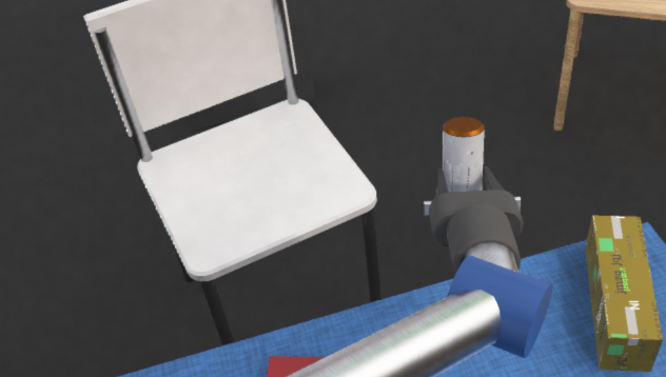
[INFO] direct distance the point at (632, 306)–the can at (463, 154) (inches): 11.3
[INFO] the box at (622, 295)/the point at (161, 326) closer to camera: box at (622, 295)
[INFO] depth of the can at (463, 154) (inches): 40.3
[INFO] the point at (472, 152) z distance from camera (inches): 40.3
[INFO] Distance (the point at (161, 326), the box at (622, 295)) (inches): 54.2
[INFO] distance the point at (183, 32) to the point at (434, 156) (inches): 39.4
